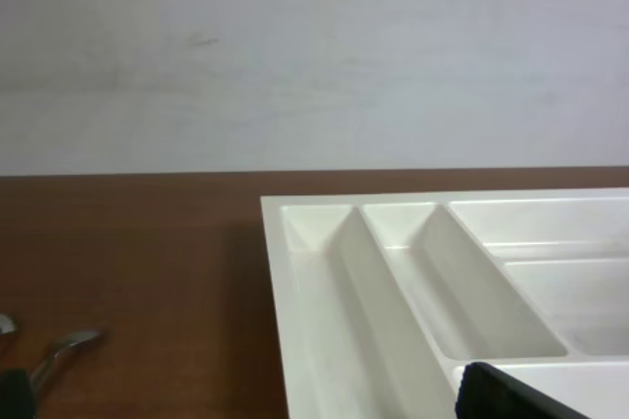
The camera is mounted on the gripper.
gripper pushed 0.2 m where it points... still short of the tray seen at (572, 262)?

Yes

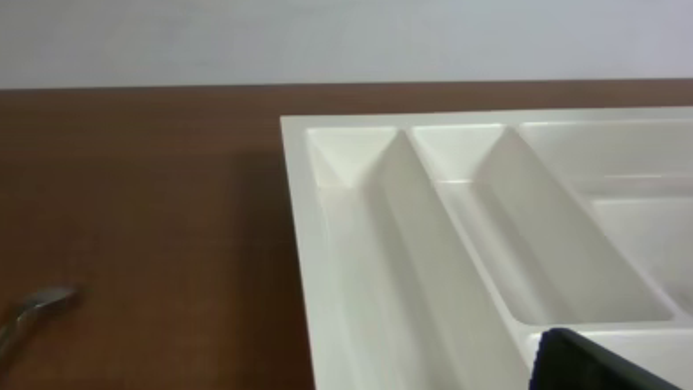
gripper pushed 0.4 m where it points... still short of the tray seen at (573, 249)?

No

